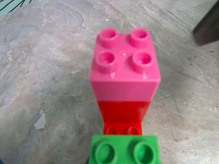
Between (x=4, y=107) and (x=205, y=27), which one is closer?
(x=205, y=27)

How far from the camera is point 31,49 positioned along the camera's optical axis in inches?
9.88

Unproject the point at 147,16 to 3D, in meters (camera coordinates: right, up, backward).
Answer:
(0.095, 0.153, -0.282)

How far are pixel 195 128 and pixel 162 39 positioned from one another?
168mm

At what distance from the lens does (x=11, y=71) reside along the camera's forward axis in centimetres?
22.4

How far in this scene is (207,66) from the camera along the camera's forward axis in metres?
0.185

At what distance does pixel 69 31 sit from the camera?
0.274 meters

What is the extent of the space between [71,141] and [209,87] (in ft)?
0.685

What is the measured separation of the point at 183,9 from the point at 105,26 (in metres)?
0.212

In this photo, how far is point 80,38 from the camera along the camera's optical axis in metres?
0.256

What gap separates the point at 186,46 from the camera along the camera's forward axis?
8.46 inches

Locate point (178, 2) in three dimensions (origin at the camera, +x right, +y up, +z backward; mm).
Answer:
(196, 213, -311)

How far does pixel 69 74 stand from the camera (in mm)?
206

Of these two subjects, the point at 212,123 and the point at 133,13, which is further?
the point at 133,13

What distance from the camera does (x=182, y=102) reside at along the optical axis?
6.24 inches

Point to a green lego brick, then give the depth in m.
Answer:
(124, 160), 0.052 m

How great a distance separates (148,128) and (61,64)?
17.6 centimetres

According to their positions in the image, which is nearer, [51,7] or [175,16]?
[175,16]
